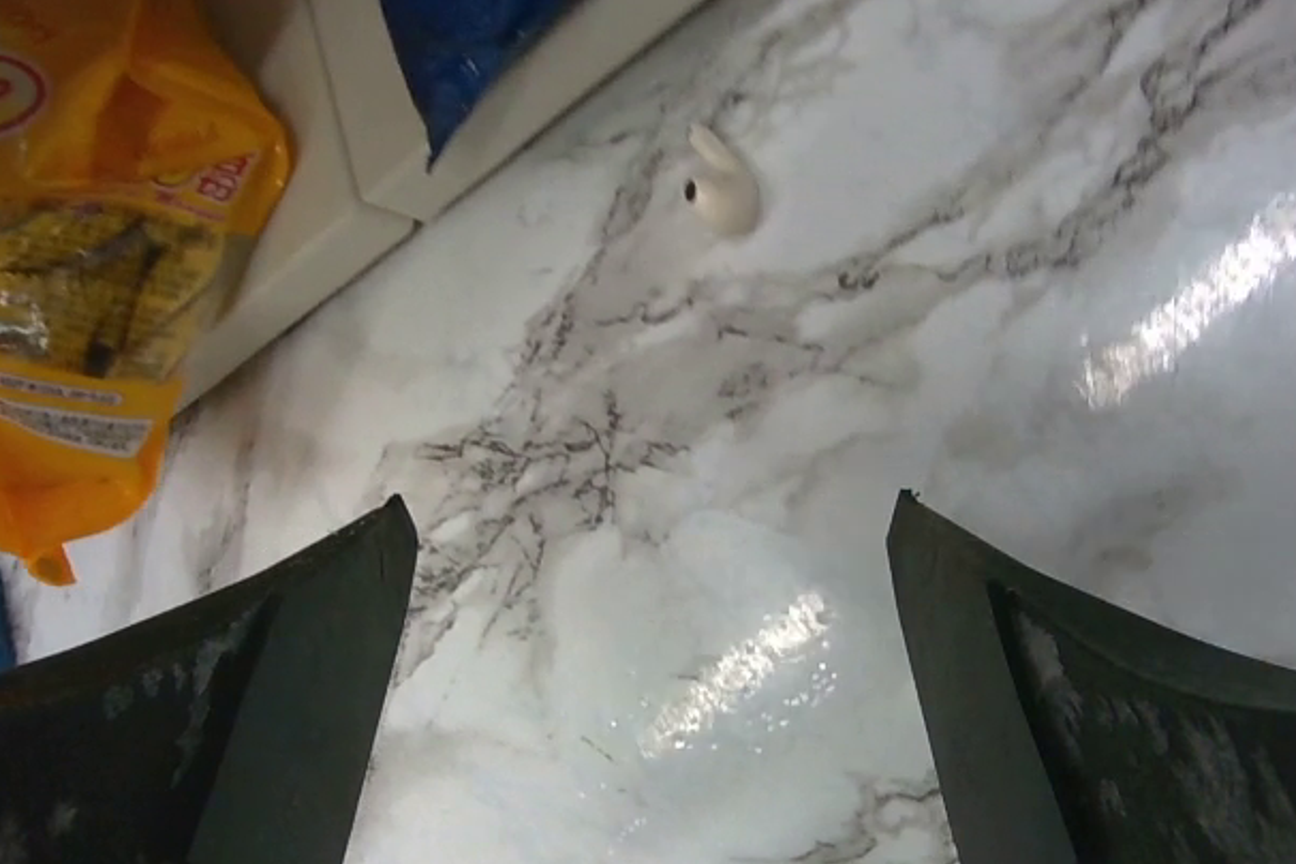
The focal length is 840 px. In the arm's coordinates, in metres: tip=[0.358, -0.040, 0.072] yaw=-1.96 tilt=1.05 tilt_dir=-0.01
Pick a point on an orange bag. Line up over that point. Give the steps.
Orange bag: pixel (137, 148)
Where the gripper would land: (792, 515)
Gap right in the image ≈ -0.170 m
Gap up in the image ≈ 0.105 m
Image right, in the arm's axes = (cos(yaw), sin(yaw)) = (cos(-1.96), sin(-1.96)) = (-0.379, -0.925)
Image up, in the arm's axes = (-sin(yaw), cos(yaw)) = (0.925, -0.379)
Move = gap right · image right + gap up · image up = -0.170 · (-0.379, -0.925) + 0.105 · (0.925, -0.379) = (0.162, 0.117) m
Target = tip + move = (0.358, -0.040) + (0.162, 0.117) = (0.520, 0.077) m
Distance to move = √(0.162² + 0.117²) = 0.200 m
Lined up before the move (within 0.02 m)? 0.200 ≥ 0.02, so no
